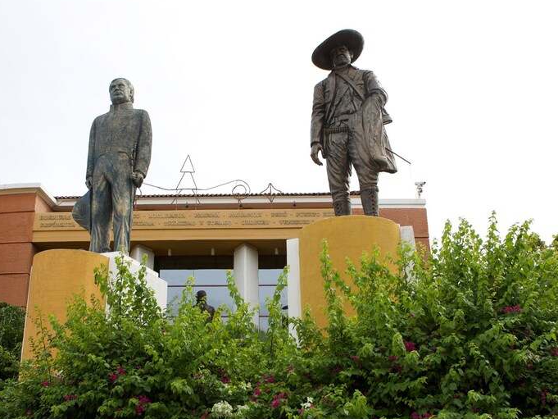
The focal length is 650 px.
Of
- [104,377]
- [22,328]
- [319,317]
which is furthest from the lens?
[22,328]

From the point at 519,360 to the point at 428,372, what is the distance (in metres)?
0.58

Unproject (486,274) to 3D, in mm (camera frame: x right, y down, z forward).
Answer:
(1456, 455, 4580)

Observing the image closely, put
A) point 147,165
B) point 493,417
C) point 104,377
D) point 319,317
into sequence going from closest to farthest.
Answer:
point 493,417 < point 104,377 < point 319,317 < point 147,165

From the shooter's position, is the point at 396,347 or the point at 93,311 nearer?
the point at 396,347

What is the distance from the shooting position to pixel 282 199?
866 inches

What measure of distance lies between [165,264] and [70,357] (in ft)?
57.6

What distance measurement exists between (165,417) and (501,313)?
7.92 ft

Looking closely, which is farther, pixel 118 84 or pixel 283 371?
pixel 118 84

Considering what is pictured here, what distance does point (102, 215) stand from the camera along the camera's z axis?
825cm

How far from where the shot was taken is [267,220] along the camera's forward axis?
21.0m

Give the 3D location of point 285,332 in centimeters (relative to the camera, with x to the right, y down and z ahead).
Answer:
(5, 94, 496)

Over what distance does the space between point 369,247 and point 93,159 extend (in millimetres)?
4045

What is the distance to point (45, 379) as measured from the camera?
5.00 meters

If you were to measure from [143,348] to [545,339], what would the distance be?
9.10 feet

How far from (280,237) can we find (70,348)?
16.0 meters

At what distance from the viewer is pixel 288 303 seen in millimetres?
6948

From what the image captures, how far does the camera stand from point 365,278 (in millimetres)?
4806

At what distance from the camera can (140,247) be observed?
21.1 m

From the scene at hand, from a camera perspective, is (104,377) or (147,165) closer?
(104,377)

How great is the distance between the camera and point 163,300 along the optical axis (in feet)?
26.4

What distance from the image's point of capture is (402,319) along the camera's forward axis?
4.52 meters

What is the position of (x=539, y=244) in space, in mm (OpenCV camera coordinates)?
(7037, 953, 17650)
